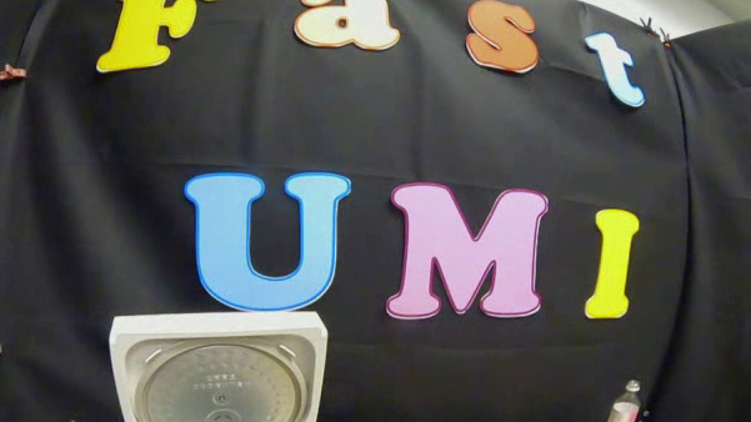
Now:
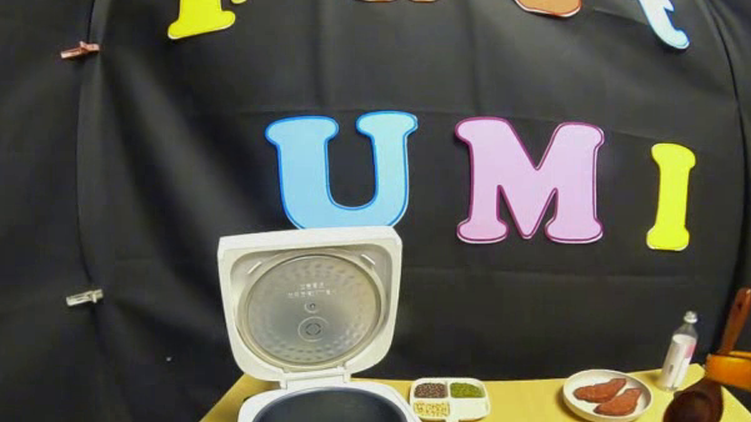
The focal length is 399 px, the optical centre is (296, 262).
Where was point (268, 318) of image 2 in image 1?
[170, 409]
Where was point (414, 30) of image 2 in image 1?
[358, 81]
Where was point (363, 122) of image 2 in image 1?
[292, 184]
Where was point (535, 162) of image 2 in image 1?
[474, 233]
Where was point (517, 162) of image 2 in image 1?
[455, 233]
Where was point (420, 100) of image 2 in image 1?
[356, 161]
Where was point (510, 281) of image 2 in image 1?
[441, 356]
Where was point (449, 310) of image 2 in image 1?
[376, 387]
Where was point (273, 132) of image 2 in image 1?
[192, 189]
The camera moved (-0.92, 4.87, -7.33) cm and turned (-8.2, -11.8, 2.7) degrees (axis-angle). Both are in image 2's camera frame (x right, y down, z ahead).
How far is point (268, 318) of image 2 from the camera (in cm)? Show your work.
In image 1: (170, 409)
Lens distortion: too large to triangulate
Depth ≈ 54.1 cm
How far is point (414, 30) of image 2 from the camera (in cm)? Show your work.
In image 1: (358, 81)
Lens distortion: too large to triangulate
Depth ≈ 72.2 cm
